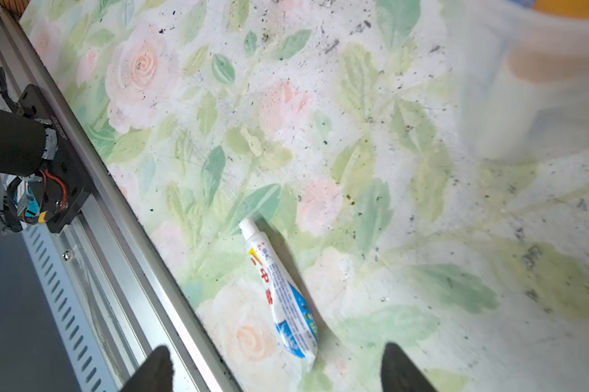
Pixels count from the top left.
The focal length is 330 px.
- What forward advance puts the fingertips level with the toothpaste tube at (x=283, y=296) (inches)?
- For the fingertips to be even with the toothpaste tube at (x=283, y=296), the arm must advance 3.8 in.
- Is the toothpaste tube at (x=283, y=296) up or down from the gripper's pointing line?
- To aim directly at the toothpaste tube at (x=283, y=296), the end effector must shift, in its own frame, down.
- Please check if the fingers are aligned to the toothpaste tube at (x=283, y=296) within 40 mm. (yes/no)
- No
